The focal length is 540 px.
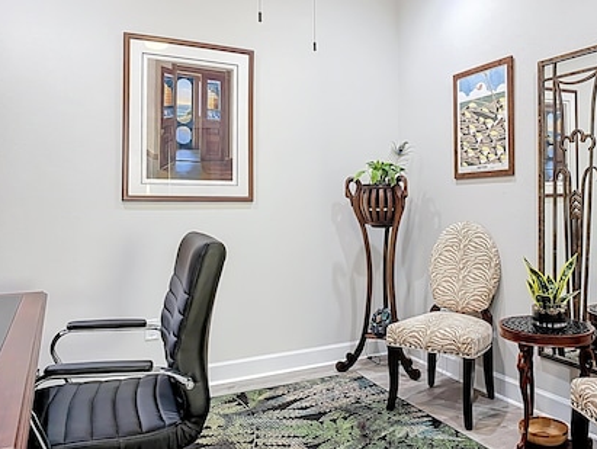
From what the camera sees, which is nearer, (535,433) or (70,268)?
(535,433)

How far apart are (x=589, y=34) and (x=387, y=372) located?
2.53 metres

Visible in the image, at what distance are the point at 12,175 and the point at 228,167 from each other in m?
1.23

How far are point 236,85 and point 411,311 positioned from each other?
6.88 feet

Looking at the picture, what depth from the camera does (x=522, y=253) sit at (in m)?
3.08

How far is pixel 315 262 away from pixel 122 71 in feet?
5.92

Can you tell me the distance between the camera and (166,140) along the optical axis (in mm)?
3572

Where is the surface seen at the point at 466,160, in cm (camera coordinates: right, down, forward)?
(112, -42, 350)

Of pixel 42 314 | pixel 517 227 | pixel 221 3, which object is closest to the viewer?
pixel 42 314

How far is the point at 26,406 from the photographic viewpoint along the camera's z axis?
49.5 inches

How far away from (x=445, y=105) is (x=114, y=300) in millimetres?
2508

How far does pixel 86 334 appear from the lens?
3.46 meters

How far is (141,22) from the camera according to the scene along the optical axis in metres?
3.49

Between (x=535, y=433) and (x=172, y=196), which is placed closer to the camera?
(x=535, y=433)

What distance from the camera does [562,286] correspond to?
8.29ft

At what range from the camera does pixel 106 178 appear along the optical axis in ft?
11.4

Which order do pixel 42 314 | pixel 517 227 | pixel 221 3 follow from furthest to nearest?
pixel 221 3 > pixel 517 227 > pixel 42 314

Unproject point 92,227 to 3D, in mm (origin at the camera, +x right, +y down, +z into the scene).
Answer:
(-1222, 11, 3446)

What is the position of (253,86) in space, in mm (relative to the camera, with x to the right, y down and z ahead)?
(-302, -955, 3777)

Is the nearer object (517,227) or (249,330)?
(517,227)

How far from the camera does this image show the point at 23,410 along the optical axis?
1.22 m

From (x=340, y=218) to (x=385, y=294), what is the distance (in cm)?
66

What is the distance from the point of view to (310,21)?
393cm
